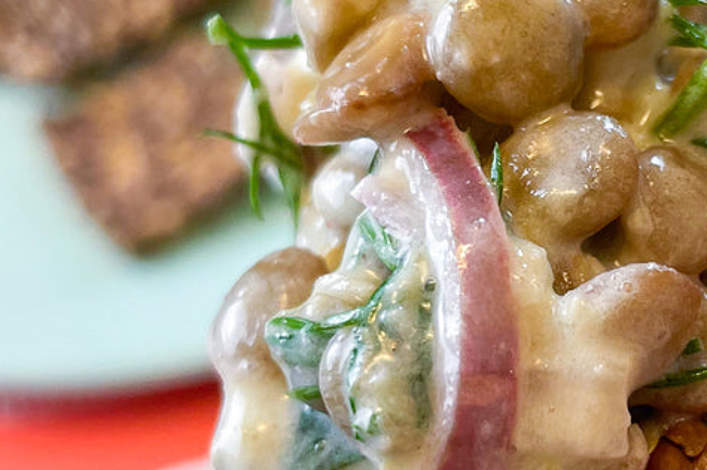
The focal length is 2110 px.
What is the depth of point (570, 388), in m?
0.133
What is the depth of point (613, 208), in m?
0.136
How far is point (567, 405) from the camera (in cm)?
13.3
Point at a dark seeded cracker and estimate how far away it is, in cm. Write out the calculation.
Pixel: (154, 143)
Endpoints: (101, 225), (216, 46)
Apparent size = √((216 - 101)² + (225 - 46)²) = 213 px
Physical size ≈ 2.5 cm
Depth = focal length × physical size / apparent size = 2110 × 2.5 / 213 = 24.8 cm
